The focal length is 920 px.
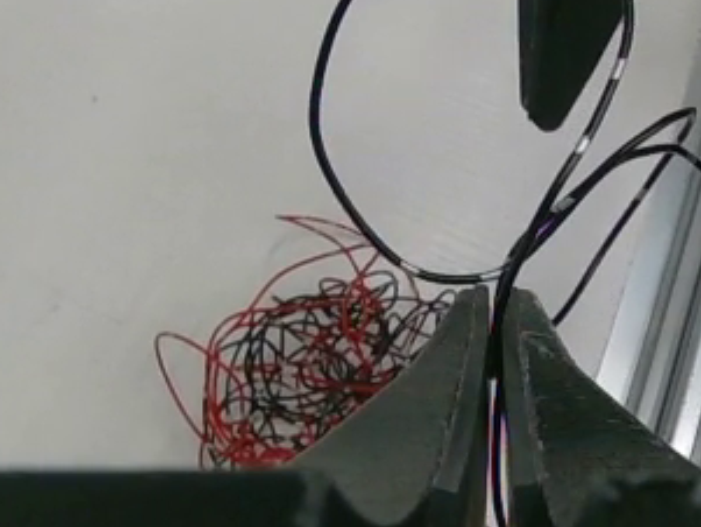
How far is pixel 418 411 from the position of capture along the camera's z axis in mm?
95

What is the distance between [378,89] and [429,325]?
11.9 centimetres

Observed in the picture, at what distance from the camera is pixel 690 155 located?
0.438m

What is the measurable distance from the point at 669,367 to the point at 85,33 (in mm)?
312

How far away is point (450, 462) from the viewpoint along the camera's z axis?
82 mm

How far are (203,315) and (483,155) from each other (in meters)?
0.147

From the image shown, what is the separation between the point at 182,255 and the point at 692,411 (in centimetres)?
23.6

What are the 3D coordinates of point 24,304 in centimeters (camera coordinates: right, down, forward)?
(-13.1, 1.6, 40.2)

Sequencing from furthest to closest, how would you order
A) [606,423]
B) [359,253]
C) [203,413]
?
[359,253], [203,413], [606,423]

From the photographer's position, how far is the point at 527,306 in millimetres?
135

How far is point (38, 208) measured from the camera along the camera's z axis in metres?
0.415

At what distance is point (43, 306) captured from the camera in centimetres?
40.2

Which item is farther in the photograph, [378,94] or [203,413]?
[378,94]

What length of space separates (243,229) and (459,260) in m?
0.097

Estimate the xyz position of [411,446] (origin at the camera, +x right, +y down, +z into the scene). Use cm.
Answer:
(0.6, 1.7, 8.6)

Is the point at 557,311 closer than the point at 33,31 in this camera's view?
Yes

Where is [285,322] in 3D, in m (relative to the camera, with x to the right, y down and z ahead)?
(-0.026, 0.024, 0.393)

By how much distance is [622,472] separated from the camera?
0.249ft

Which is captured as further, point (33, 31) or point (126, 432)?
point (33, 31)

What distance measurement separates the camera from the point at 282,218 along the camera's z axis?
16.44 inches

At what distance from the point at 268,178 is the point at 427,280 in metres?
0.086

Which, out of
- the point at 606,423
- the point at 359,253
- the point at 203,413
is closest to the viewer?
the point at 606,423

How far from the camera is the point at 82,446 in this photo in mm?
384
